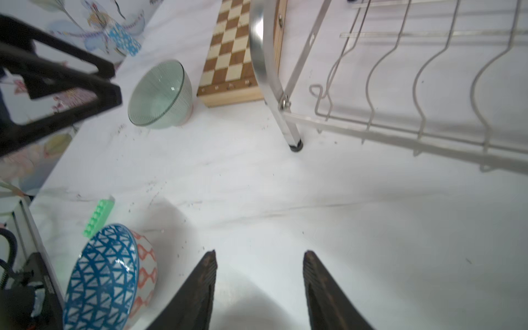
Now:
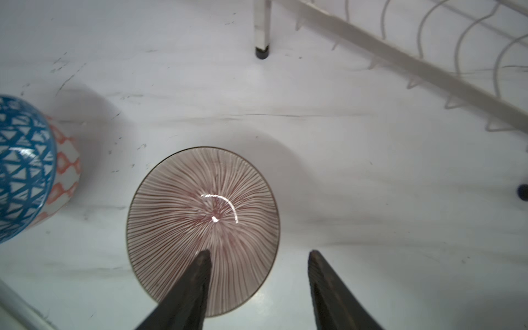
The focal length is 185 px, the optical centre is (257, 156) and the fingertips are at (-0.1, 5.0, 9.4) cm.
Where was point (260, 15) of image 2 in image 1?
[285, 127]
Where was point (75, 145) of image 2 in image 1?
[154, 256]
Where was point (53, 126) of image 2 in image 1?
[139, 245]
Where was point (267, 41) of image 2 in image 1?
[298, 138]
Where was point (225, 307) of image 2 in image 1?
out of view
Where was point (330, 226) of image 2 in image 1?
out of view
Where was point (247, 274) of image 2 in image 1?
out of view
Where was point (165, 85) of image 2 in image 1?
[218, 190]
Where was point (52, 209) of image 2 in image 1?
[133, 321]
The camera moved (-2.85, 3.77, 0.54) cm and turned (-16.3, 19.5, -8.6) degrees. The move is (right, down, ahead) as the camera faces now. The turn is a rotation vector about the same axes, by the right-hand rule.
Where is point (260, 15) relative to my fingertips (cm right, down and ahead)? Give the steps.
In image 1: (285, 127)
Lens distortion: small, but non-square pixels can throw off triangulation
Depth ≈ 16.0 cm
Right of the camera ≈ 0.3 cm
Down from the camera ≈ -11.4 cm
Offset = (right, down, depth) - fingertips = (0.3, -11.4, 16.0) - (-0.1, 5.0, 9.4) = (0.4, -16.4, 6.6) cm
Would closing now pinch that exact spot? no
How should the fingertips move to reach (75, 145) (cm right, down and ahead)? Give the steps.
In image 1: (154, 256)
Lens distortion: small, but non-square pixels can throw off triangulation
Depth ≈ 17.9 cm
Right of the camera ≈ -17.6 cm
Down from the camera ≈ -0.9 cm
Offset = (right, down, depth) - fingertips = (-17.6, -0.9, 17.9) - (-0.1, 5.0, 9.4) = (-17.5, -5.9, 8.5) cm
Would closing now pinch that exact spot? no
